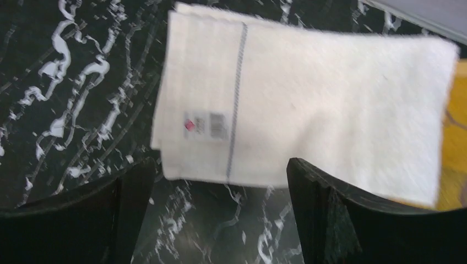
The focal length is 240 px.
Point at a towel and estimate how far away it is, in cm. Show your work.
Pixel: (279, 92)
Edges: (160, 89), (441, 125)
Size in pixels = √((441 - 160)² + (125 - 89)²) = 283 px
Physical size ≈ 27.0 cm
Distance = focal length × physical size / size in pixels = 240 × 27.0 / 283 = 22.9 cm
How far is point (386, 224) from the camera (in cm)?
5.7
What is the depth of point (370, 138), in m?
0.223
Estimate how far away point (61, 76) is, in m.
0.244
